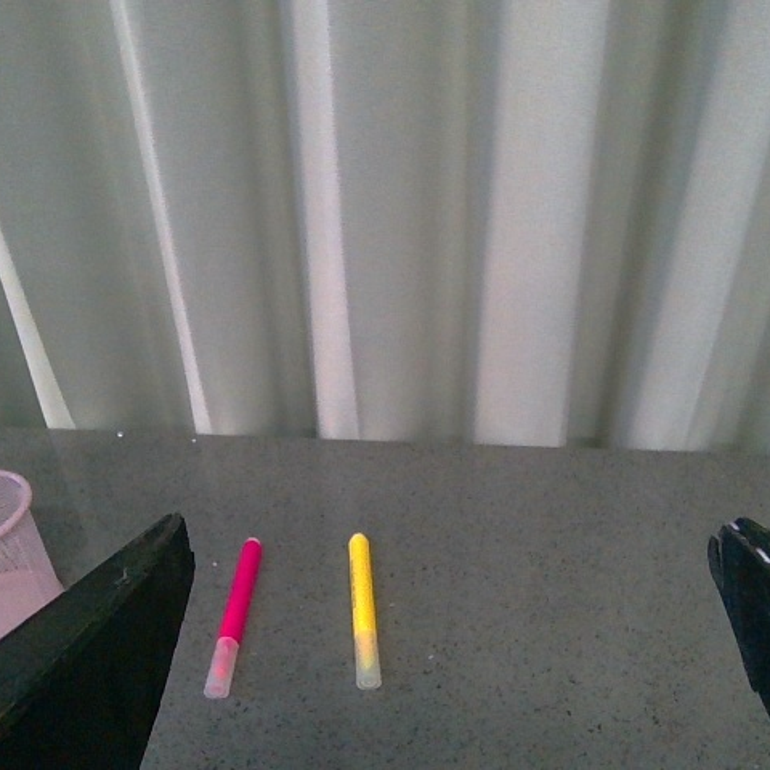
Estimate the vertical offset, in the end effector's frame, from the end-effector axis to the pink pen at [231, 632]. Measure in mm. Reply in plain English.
The TCP, moving up or down in the gripper's frame to center on the pink pen at [231, 632], needs to go 287 millimeters down.

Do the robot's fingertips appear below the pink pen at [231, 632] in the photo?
No.

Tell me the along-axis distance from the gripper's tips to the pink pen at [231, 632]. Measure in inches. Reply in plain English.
Counting only the direction the gripper points, the pink pen at [231, 632] is ahead of the jaw tips by 8.5 inches.

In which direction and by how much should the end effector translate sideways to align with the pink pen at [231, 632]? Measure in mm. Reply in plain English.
The horizontal offset in the image from the tool tip to the pink pen at [231, 632] is 116 millimeters left.

